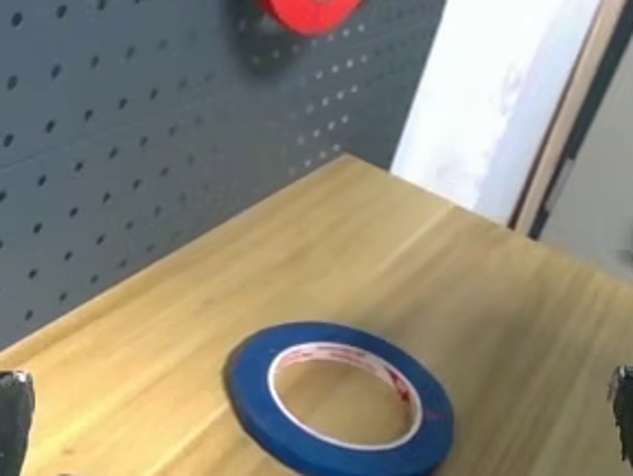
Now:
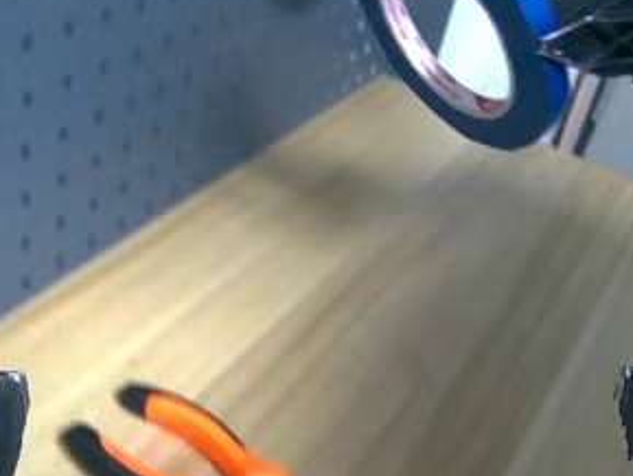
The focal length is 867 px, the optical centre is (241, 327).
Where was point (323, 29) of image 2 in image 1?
[287, 102]
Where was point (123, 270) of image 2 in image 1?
[62, 348]
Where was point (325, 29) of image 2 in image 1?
[289, 103]
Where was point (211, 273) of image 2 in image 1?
[158, 353]
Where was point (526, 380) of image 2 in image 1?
out of view
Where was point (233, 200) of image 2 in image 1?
[184, 276]
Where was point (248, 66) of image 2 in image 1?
[208, 137]
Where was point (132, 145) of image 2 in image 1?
[78, 213]
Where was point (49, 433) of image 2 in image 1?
out of view
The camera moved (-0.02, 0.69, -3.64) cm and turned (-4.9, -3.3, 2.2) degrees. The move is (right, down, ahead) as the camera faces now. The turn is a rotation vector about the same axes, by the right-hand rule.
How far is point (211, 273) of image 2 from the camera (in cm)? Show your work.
Same point in image 1: (158, 353)
Lens distortion: small
With the camera's turn undone = (158, 353) rotated by (4.9, 3.3, -2.2) degrees = (208, 281)
Parallax in y = 281 − 273 = 8 px, too small to triangulate
Estimated depth ≈ 47.6 cm
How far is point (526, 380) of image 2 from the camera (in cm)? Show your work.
Same point in image 1: out of view, so can't triangulate
Estimated depth ≈ 45.4 cm
